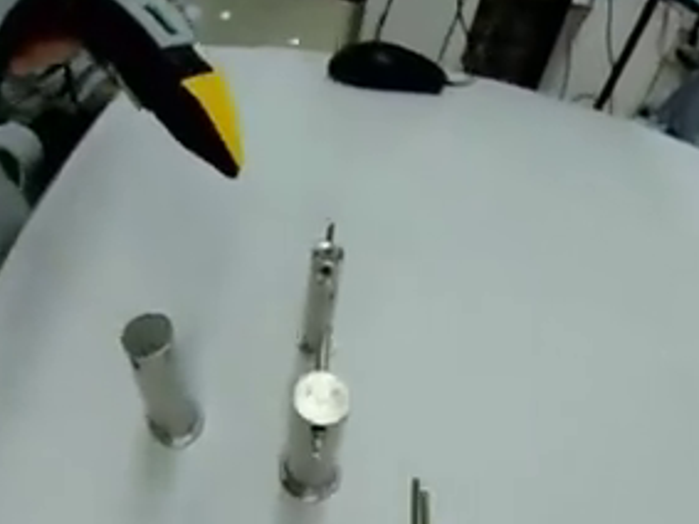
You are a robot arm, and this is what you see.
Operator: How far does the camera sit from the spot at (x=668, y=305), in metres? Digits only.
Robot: 0.323
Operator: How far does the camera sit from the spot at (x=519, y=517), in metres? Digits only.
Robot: 0.203
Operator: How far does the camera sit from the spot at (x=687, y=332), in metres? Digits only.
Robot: 0.307
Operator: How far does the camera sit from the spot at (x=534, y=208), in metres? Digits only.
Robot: 0.372
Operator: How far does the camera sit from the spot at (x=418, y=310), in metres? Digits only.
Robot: 0.283
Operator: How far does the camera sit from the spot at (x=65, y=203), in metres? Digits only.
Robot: 0.317
